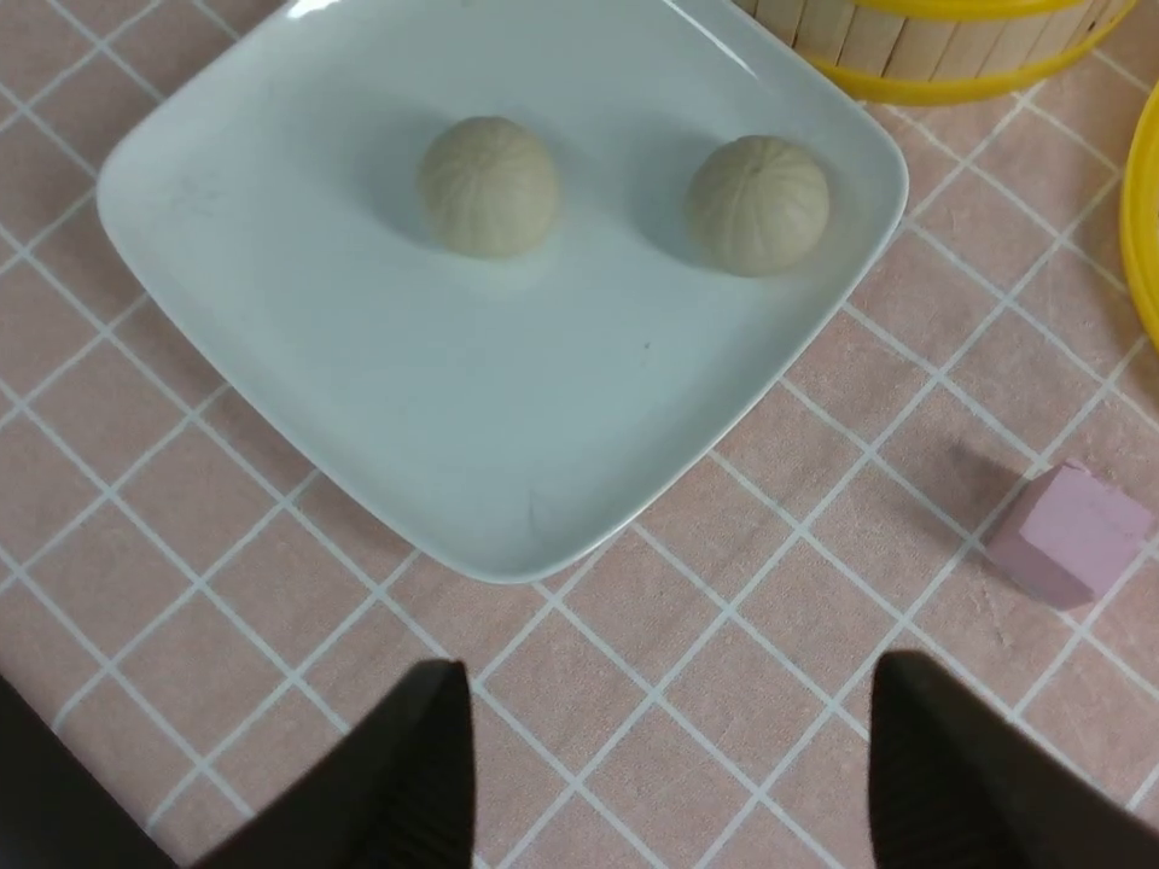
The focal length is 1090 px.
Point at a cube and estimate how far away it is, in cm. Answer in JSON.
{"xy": [1065, 544], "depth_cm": 36.3}
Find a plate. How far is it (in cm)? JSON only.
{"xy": [501, 394], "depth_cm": 40.7}
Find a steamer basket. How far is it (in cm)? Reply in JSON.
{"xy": [920, 52], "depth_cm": 41.8}
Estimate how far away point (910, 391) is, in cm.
41.3
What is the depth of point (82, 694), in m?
0.376
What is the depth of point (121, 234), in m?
0.403
